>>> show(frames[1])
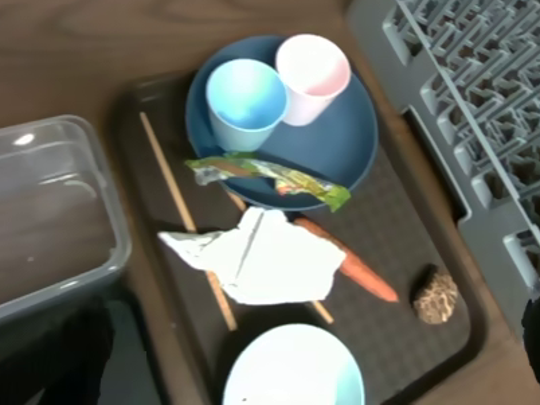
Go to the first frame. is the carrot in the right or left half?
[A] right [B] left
A
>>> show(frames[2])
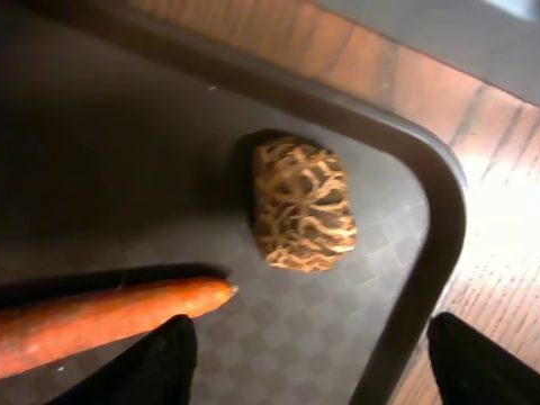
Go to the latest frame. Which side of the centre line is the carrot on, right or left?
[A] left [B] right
A
